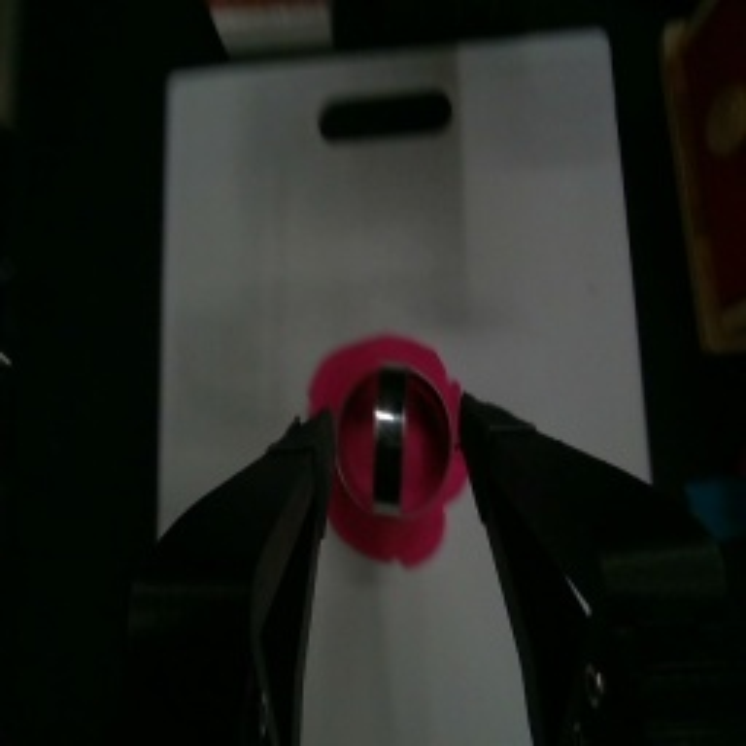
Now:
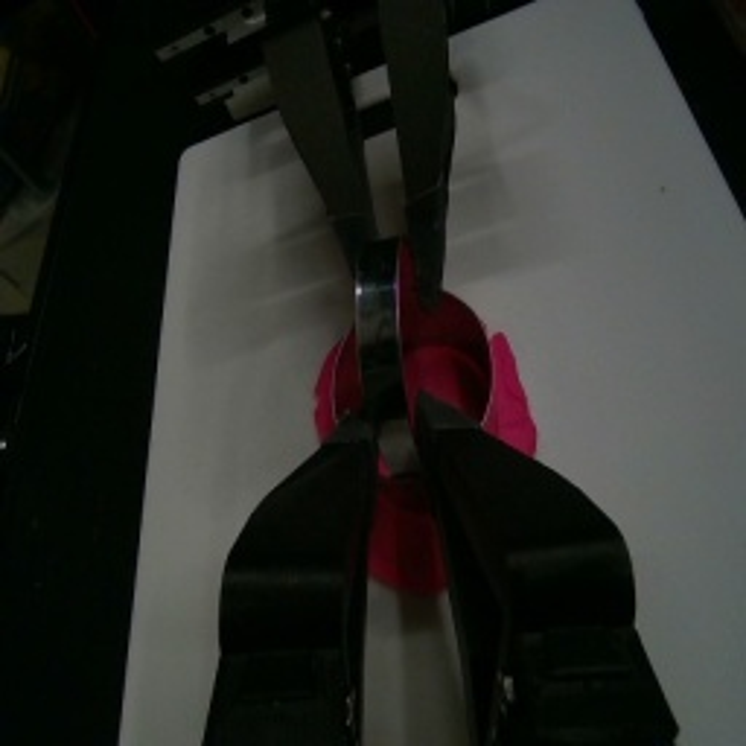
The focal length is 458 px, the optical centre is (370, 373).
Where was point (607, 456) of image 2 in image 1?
hidden
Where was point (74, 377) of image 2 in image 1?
[83, 366]
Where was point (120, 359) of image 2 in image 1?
[128, 360]
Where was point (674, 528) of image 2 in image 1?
hidden
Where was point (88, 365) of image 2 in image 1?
[97, 358]
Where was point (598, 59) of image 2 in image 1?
[544, 183]
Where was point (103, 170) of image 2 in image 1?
[87, 139]
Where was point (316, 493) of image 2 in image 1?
on the gripper
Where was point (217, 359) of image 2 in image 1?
[218, 381]
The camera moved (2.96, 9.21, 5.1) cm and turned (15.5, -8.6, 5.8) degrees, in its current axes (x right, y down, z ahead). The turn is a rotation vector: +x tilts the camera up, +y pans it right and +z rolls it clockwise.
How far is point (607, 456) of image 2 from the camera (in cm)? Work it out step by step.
In image 1: hidden, so can't triangulate
Depth ≈ 16.2 cm
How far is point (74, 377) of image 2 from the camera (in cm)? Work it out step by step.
In image 1: (83, 366)
Lens distortion: small
Without the rotation = (83, 366) rotated by (-15.5, 8.6, -5.8) degrees = (169, 513)
Disparity in y = 513 - 377 = 136 px
Pixels from centre = 513 - 373 = 140 px
Depth = (focal length · move down - pixels from centre · move ahead) / disparity = (458 · 9.21 - 140 · 5.1) / 136 = (4218.18 - 714) / 136 = 3504.18 / 136 = 25.8 cm
